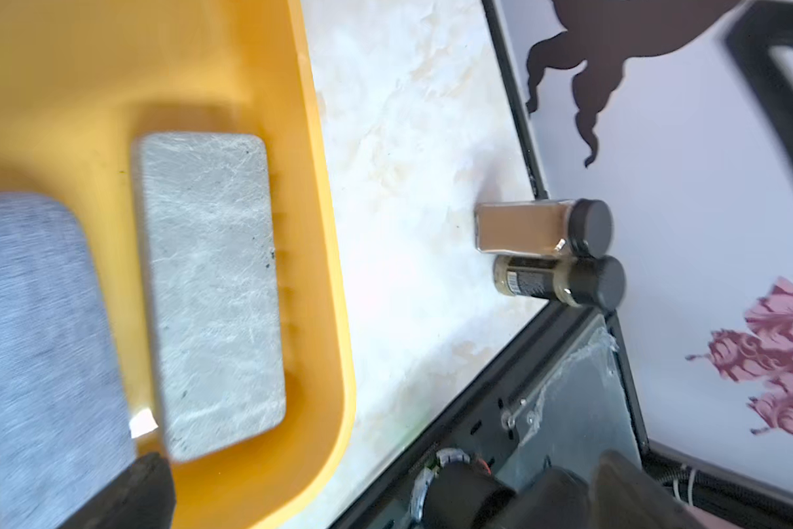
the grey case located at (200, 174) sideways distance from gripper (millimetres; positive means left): 93
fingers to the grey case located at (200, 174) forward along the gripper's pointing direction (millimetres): 166
